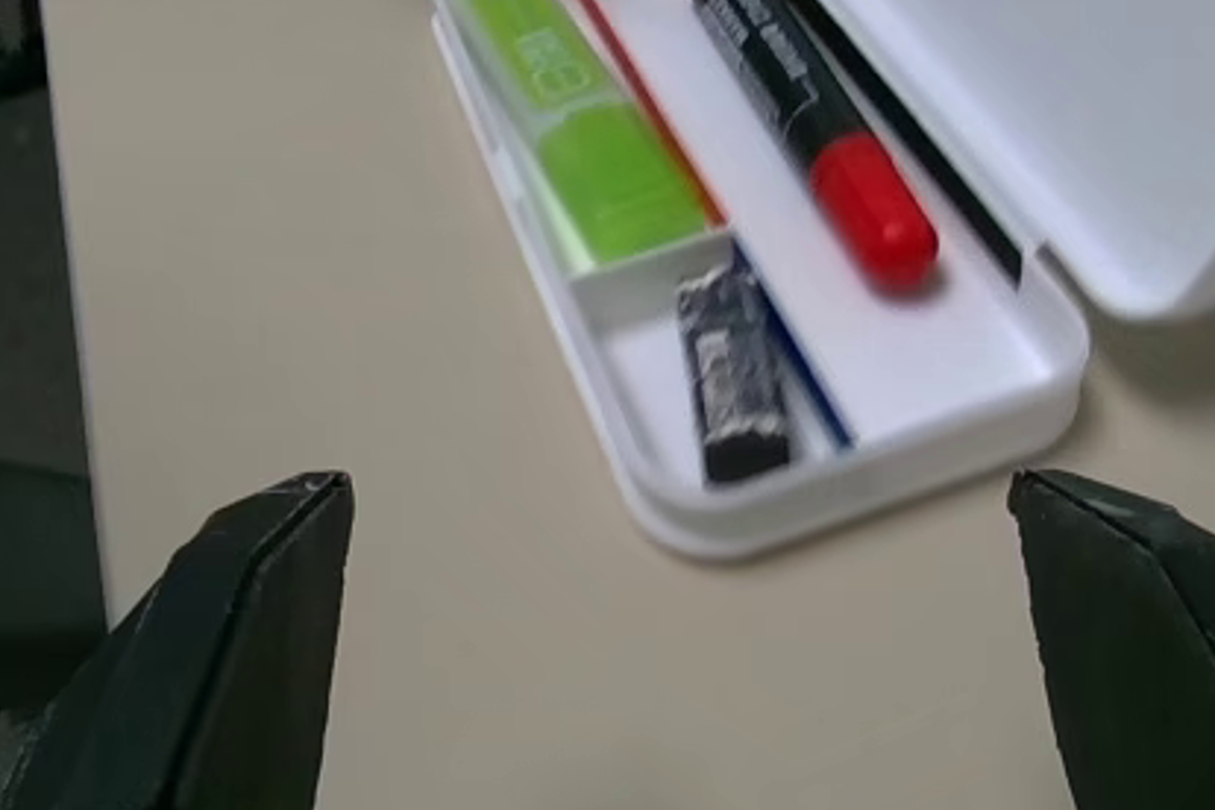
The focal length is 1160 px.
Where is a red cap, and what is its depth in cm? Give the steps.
Position in the image: (867, 201)
Opposite edges: (841, 237), (910, 192)
Apparent span = √((910 - 841)² + (237 - 192)²) = 82 px
Real span ≈ 1.6 cm
Depth = focal length · real span / apparent span = 1160 · 1.6 / 82 = 22.6 cm
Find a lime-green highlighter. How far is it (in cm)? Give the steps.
Position in the image: (626, 198)
Opposite edges: (524, 136), (614, 81)
Apparent span = √((614 - 524)² + (136 - 81)²) = 105 px
Real span ≈ 2.4 cm
Depth = focal length · real span / apparent span = 1160 · 2.4 / 105 = 26.5 cm
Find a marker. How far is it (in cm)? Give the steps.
Position in the image: (796, 95)
Opposite edges: (775, 132), (842, 89)
Apparent span = √((842 - 775)² + (132 - 89)²) = 80 px
Real span ≈ 1.7 cm
Depth = focal length · real span / apparent span = 1160 · 1.7 / 80 = 24.6 cm
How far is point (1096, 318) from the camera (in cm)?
22.1
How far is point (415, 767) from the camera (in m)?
0.185
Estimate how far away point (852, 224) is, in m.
0.232
